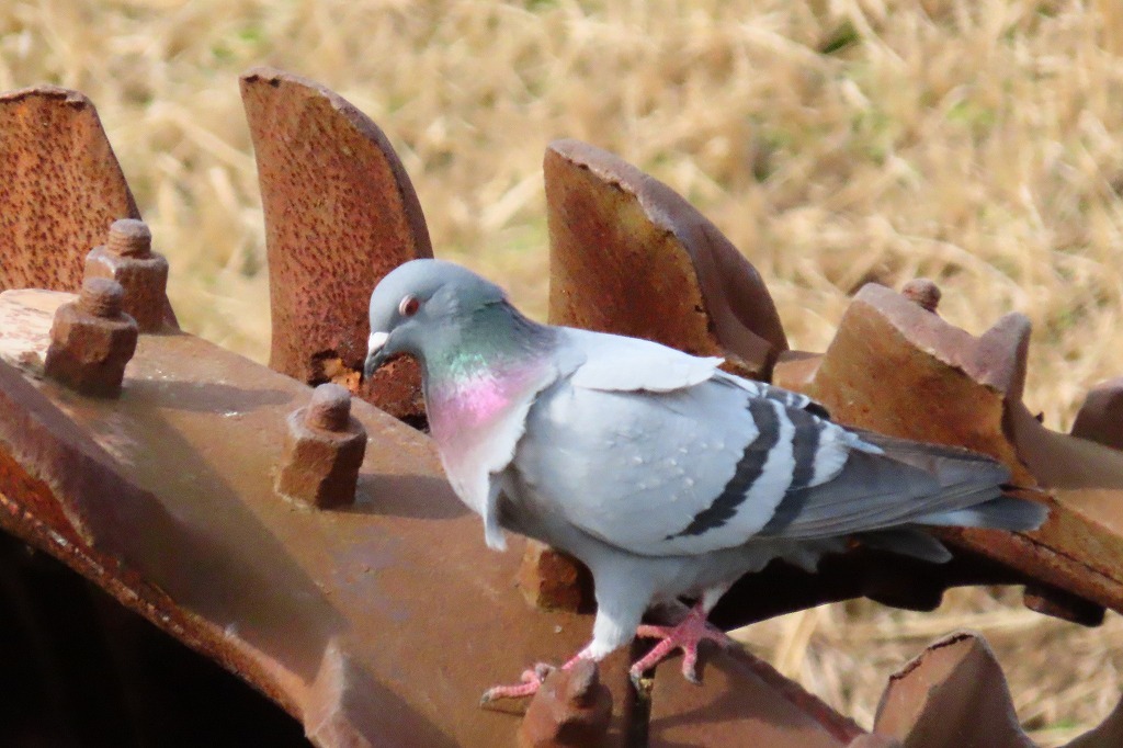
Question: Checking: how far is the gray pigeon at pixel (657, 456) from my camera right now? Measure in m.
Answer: About 0.935 m.

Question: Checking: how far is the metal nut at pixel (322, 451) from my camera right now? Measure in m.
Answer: About 0.901 m.

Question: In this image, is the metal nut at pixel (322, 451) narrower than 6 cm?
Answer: Yes.

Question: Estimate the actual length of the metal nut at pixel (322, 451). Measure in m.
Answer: around 0.053 m

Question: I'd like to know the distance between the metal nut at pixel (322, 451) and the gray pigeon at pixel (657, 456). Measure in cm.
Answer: Roughly 14.8 cm.

